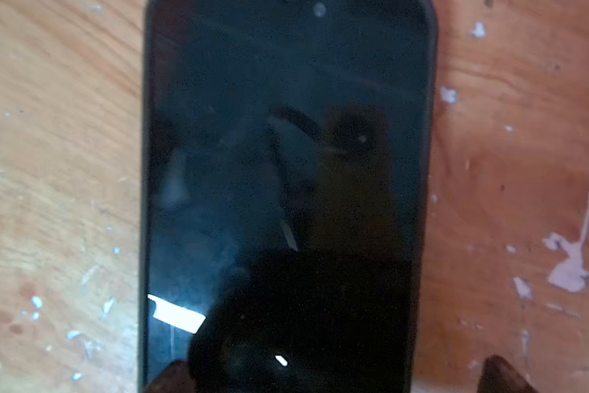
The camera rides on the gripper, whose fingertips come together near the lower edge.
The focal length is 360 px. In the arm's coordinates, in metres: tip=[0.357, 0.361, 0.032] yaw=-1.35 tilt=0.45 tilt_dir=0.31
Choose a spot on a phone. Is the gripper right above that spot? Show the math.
Phone: at (290, 61)
Where the gripper would land: (342, 362)
Error right in the image ≈ -0.014 m
Error up in the image ≈ 0.078 m
Image right, in the arm's axes = (cos(yaw), sin(yaw)) = (cos(-1.35), sin(-1.35)) = (0.219, -0.976)
Image up, in the arm's axes = (-sin(yaw), cos(yaw)) = (0.976, 0.219)
Move = error right · image right + error up · image up = -0.014 · (0.219, -0.976) + 0.078 · (0.976, 0.219) = (0.073, 0.031) m
Target = tip + move = (0.357, 0.361) + (0.073, 0.031) = (0.430, 0.392) m
Length of the move = √(0.073² + 0.031²) = 0.079 m
Lined up (within 0.02 m)? 0.079 ≥ 0.02, so no
